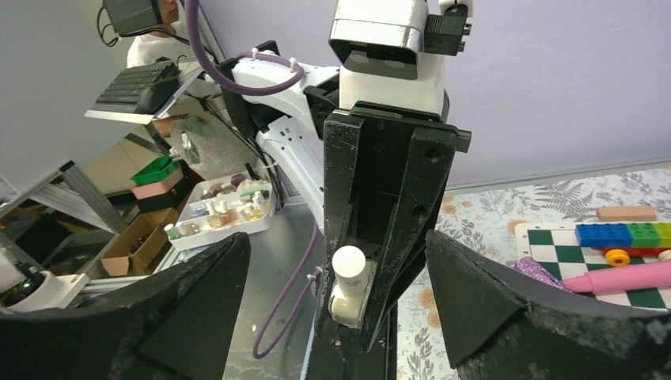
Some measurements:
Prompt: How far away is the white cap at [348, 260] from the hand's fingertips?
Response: My estimate: 1.7 cm.

